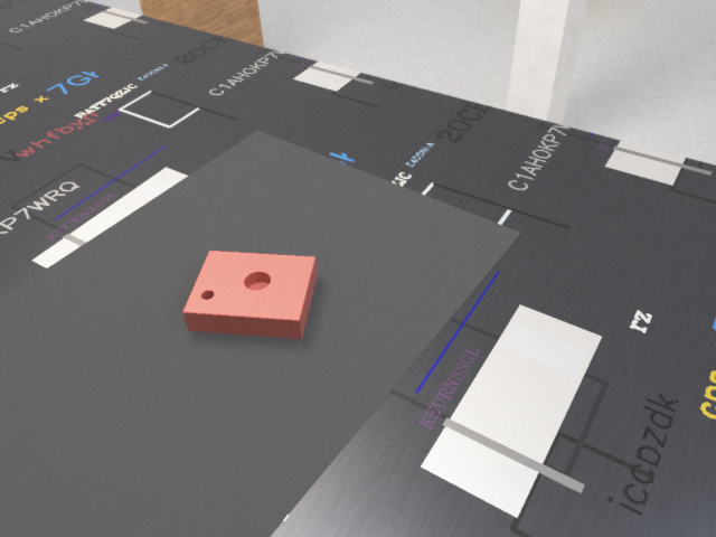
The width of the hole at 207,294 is 1 centimeter.
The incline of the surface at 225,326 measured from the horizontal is 90°.
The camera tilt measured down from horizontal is 43°.
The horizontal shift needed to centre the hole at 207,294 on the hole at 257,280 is 4 centimeters.
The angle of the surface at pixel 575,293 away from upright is 90°.
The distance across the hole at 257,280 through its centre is 2 centimeters.
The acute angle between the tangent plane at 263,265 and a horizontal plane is 1°.
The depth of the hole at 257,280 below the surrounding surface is 1 centimeter.
